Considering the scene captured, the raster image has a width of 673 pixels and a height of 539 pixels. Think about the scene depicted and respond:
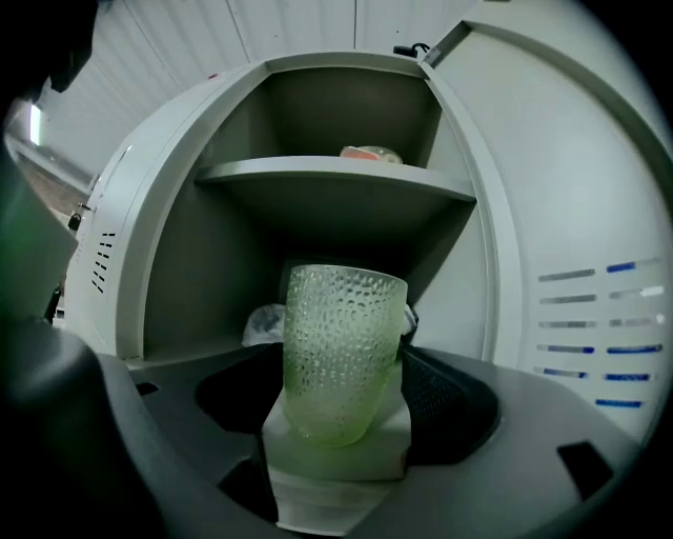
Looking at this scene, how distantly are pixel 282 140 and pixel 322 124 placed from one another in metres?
0.096

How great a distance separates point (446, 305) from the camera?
158mm

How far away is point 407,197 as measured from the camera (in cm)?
16.0

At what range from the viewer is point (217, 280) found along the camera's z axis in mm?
193

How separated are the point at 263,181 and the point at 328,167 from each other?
0.274 feet

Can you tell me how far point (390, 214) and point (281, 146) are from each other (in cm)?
29.5

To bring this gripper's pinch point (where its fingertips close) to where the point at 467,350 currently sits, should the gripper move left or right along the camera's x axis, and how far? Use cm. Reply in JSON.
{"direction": "right", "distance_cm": 11.8}

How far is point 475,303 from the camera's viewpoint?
108 mm

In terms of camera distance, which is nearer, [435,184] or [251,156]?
[435,184]

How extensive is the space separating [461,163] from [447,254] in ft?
0.346

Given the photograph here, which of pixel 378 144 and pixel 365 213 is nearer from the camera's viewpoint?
pixel 365 213

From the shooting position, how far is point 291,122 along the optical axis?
243 millimetres

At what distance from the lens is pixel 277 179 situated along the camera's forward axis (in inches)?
6.21

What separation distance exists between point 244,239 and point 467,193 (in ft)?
1.031

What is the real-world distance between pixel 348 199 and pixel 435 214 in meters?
0.115

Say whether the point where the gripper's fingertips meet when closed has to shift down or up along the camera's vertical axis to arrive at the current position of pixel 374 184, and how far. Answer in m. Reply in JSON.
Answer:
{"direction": "up", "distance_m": 0.140}

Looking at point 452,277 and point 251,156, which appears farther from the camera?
point 251,156

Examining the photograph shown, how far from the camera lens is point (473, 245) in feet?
0.390

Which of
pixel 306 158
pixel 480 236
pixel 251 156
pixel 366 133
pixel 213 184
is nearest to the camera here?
pixel 480 236

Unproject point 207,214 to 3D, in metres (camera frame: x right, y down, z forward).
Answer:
(-0.157, -0.067, 0.158)

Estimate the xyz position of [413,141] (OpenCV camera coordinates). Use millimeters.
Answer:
(156, -257, 253)

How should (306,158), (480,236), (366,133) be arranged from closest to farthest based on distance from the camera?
1. (480,236)
2. (306,158)
3. (366,133)

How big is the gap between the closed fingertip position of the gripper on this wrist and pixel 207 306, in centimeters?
17.7

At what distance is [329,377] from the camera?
69 millimetres

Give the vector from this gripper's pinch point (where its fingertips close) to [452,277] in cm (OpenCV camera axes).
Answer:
(13.5, -4.4, 4.7)

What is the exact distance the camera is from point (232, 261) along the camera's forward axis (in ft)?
0.739

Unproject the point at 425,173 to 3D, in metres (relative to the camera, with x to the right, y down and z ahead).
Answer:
(0.084, -0.091, 0.127)
